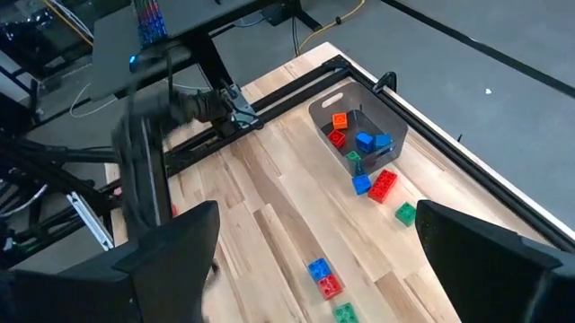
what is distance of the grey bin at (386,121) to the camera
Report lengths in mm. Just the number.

652

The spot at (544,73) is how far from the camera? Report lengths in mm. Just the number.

1692

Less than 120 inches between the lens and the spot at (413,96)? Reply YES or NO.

YES

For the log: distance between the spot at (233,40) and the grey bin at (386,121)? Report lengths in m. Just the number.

2.371

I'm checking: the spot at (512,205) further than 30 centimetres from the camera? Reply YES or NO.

YES

